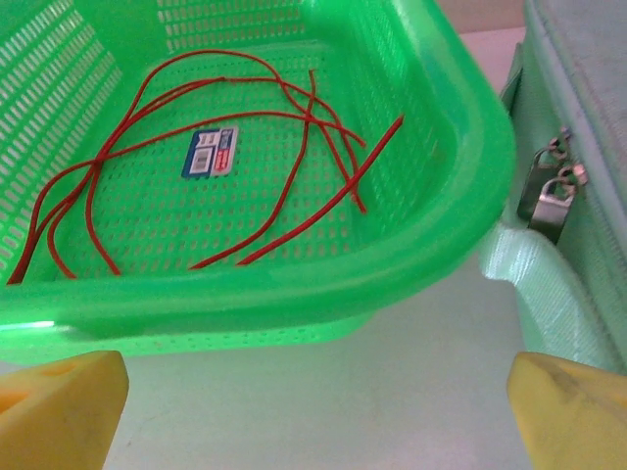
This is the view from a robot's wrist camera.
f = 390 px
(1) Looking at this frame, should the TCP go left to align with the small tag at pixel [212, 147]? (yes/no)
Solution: yes
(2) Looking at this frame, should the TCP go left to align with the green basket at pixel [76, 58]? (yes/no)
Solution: yes
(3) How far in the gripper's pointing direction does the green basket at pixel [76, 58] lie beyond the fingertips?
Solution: 0.258 metres
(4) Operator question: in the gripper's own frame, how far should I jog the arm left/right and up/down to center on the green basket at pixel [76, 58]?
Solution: left: 0.188 metres, then up: 0.062 metres
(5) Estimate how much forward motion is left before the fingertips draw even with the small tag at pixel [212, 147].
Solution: 0.205 metres
